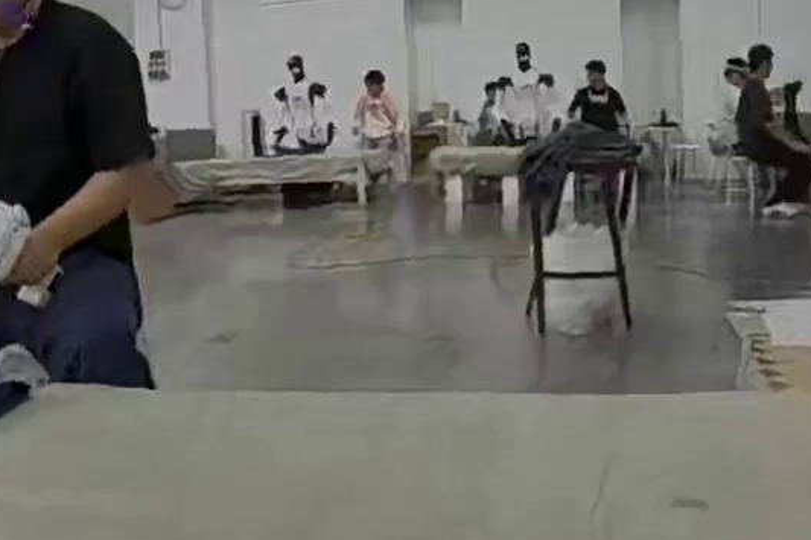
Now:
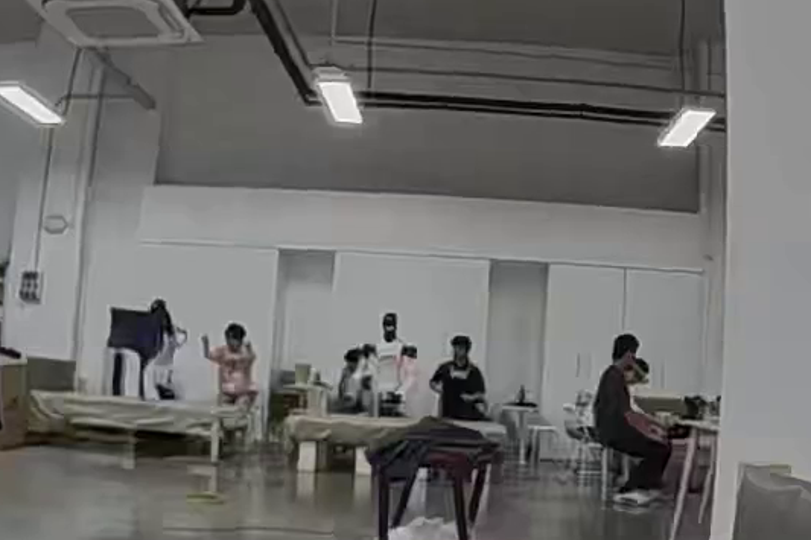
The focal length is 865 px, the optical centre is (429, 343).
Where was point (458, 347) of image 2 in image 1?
[594, 71]
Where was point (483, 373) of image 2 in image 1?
[622, 96]
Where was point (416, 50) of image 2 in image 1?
out of view
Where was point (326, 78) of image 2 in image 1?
out of view
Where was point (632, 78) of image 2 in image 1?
out of view
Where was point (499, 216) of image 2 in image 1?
out of view
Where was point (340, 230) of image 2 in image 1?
out of view
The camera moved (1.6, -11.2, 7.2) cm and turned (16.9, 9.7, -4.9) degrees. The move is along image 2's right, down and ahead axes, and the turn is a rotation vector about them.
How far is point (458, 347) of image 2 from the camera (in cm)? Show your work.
Same point in image 1: (594, 71)
Lens distortion: too large to triangulate
Estimated depth: about 909.4 cm
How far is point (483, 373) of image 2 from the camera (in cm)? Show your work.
Same point in image 1: (622, 96)
Lens distortion: too large to triangulate
Estimated depth: about 914.0 cm
